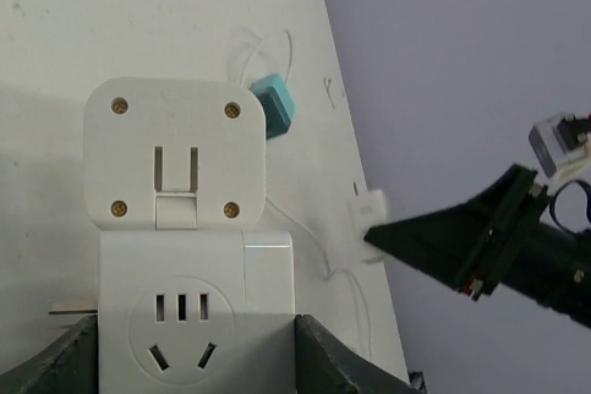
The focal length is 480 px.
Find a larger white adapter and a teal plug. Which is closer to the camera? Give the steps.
Larger white adapter: pixel (198, 289), depth ≈ 13.6 cm
Teal plug: pixel (272, 92), depth ≈ 39.8 cm
Comparison: 13.6 < 39.8
Closer: larger white adapter
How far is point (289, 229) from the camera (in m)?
0.43
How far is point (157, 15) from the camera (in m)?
0.32
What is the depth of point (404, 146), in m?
0.74
